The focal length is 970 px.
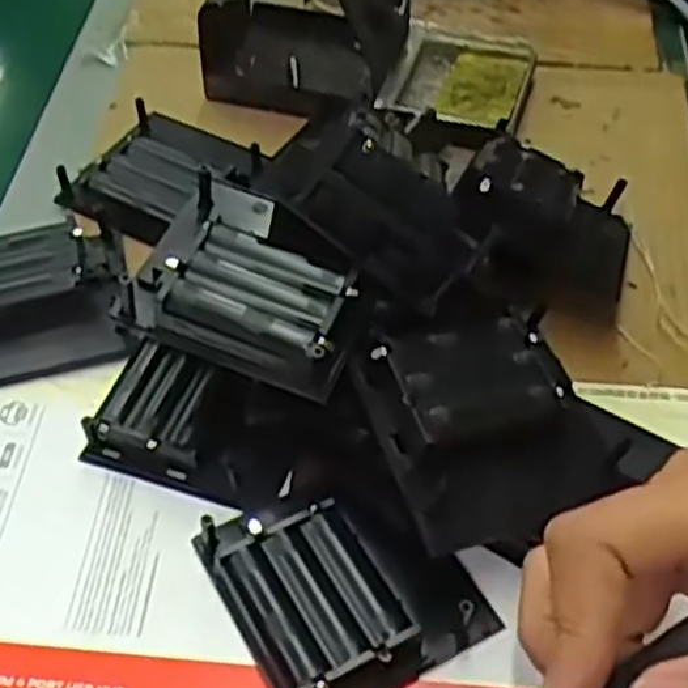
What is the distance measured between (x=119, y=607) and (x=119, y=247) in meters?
0.173

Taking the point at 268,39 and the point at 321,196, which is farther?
the point at 268,39

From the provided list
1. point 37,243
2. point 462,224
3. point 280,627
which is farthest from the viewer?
point 37,243

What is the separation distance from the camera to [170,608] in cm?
32.8

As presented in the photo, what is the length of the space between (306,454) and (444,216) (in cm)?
10.0

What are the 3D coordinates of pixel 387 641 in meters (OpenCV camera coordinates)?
(0.014, 0.093, 0.300)

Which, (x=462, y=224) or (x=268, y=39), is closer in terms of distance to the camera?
(x=462, y=224)

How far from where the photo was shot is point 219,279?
32.7 centimetres

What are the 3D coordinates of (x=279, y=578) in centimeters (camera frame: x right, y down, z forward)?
(-2.1, 7.7, 31.4)

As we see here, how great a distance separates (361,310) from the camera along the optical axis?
0.327m

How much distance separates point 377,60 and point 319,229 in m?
0.173

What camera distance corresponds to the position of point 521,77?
0.497m

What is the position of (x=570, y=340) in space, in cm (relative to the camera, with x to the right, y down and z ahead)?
(9.1, -0.1, 39.2)

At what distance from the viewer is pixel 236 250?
334 mm

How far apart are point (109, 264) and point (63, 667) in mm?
180

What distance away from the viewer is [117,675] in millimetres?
313

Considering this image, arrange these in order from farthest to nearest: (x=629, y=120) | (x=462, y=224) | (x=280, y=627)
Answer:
(x=629, y=120) > (x=462, y=224) > (x=280, y=627)

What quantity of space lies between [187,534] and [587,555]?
0.165 metres

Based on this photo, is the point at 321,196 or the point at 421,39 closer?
the point at 321,196

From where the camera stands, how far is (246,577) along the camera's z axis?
316 millimetres

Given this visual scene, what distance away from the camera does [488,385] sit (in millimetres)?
325

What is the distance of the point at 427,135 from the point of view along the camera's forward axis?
46.2 cm

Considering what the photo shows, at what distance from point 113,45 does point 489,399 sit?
337 mm
